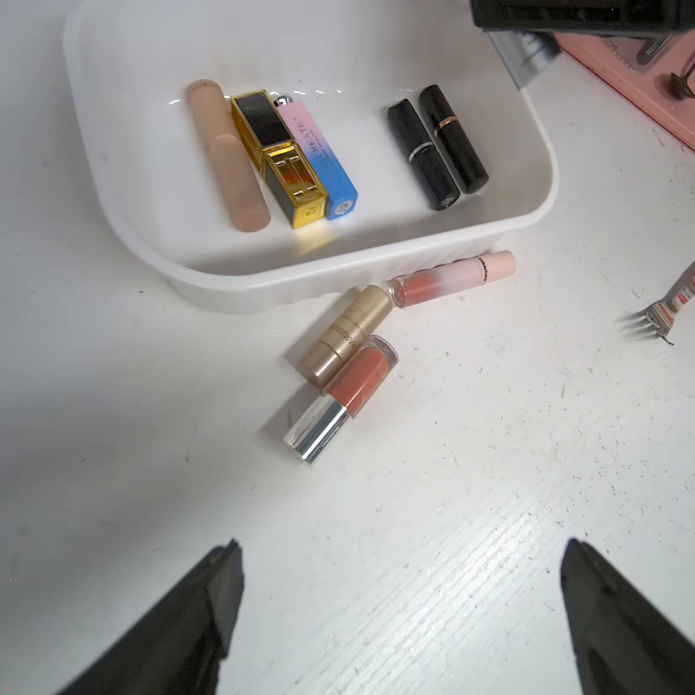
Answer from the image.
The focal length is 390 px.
If the black square-capped lipstick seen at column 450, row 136 and the tan tube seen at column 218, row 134 swapped places, which one would move rightward in the picture, the black square-capped lipstick or the tan tube?
The tan tube
Turn the photo upside down with a half-turn. Is the black square-capped lipstick then to the left or right of the tan tube?
Left
